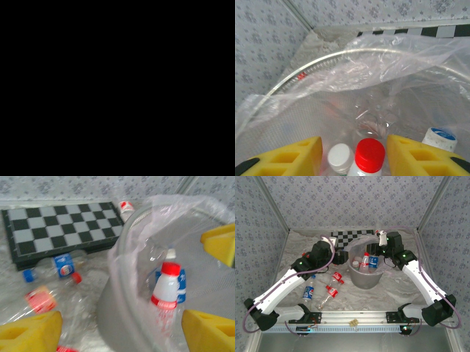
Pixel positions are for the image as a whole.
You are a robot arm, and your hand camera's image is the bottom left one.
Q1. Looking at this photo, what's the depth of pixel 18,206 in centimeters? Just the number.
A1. 47.6

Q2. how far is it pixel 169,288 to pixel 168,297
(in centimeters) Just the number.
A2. 1.4

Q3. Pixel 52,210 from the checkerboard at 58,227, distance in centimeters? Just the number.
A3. 6.9

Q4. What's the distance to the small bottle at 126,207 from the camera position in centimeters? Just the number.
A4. 53.3

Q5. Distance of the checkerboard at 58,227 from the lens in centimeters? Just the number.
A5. 42.6

